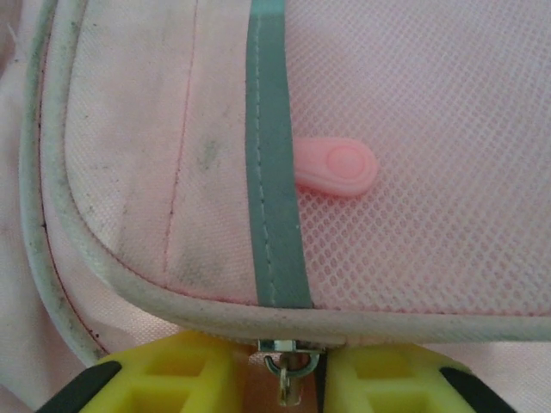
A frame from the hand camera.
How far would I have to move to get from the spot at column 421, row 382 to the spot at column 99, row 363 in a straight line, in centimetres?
6.2 cm.
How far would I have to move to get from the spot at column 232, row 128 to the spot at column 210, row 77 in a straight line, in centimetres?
1.9 cm.
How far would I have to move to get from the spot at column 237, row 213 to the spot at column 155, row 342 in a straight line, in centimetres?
3.5 cm.
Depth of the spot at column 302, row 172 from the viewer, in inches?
3.0 in.
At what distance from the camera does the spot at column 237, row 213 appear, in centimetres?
7.5 cm.
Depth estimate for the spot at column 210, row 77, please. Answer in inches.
3.5 in.
